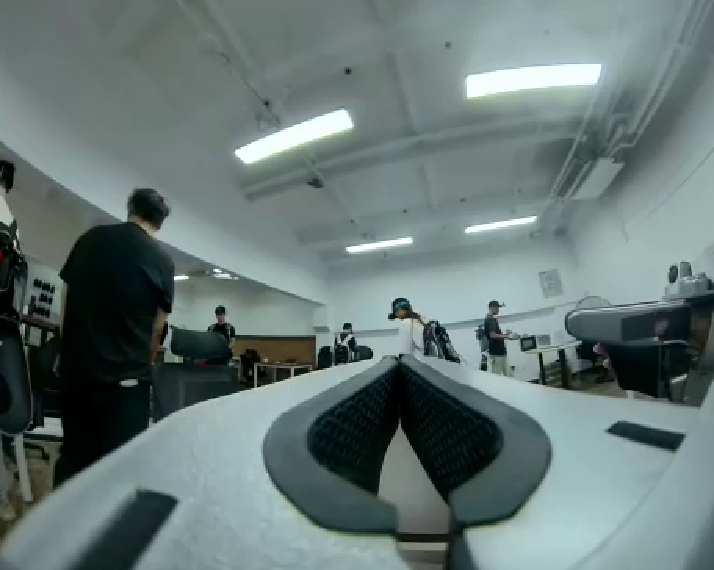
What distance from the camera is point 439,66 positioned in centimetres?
165.1

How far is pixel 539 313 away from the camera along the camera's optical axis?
3.939m

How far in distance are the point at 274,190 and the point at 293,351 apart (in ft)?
12.721

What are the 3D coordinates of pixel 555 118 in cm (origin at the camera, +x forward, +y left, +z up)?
(171.8, -227.7, 186.4)

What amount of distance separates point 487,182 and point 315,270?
13.079 ft

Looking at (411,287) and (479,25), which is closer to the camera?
(479,25)

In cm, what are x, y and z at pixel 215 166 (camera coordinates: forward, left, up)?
(297.4, 212.9, 162.4)

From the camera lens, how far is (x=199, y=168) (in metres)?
2.738

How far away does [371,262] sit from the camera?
5469mm

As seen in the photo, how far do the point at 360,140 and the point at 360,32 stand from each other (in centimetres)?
135.3

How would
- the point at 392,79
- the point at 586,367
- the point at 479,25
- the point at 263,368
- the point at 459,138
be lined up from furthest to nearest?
1. the point at 263,368
2. the point at 586,367
3. the point at 459,138
4. the point at 392,79
5. the point at 479,25

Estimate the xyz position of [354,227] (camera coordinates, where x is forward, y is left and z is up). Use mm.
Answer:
(4512, 58, 1105)

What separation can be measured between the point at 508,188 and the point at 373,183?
7.629 ft

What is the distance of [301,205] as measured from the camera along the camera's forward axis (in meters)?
4.027

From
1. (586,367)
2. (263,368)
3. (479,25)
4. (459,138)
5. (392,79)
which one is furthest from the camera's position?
(263,368)

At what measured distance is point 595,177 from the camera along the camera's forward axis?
1964mm

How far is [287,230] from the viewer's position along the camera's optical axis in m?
4.562

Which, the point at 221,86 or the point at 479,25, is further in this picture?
the point at 221,86

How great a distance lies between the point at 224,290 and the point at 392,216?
16.436ft

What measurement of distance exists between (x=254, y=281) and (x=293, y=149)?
2142 millimetres

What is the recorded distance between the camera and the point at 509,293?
4217 mm

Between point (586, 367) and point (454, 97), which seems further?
point (586, 367)

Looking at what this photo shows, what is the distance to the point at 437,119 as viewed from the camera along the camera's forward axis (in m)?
2.287
